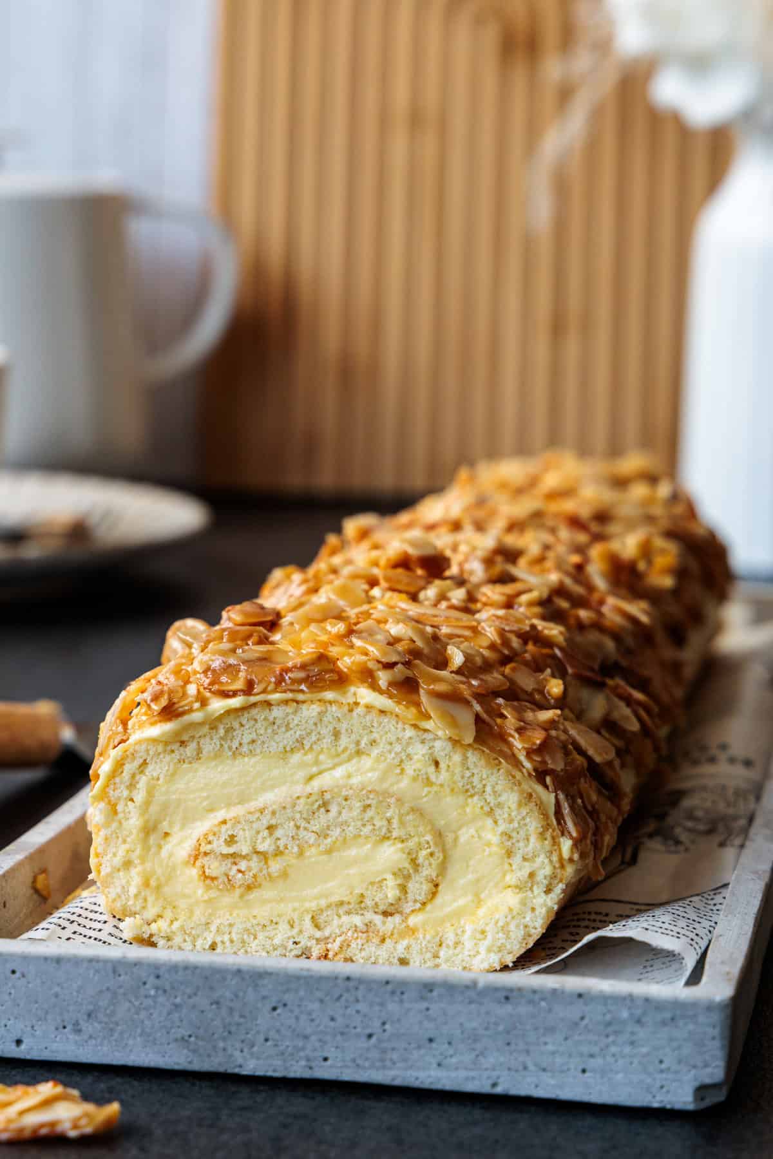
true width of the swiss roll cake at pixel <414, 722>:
91mm.
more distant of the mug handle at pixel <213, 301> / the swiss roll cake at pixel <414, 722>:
The mug handle.
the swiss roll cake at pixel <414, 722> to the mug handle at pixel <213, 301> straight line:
598mm.
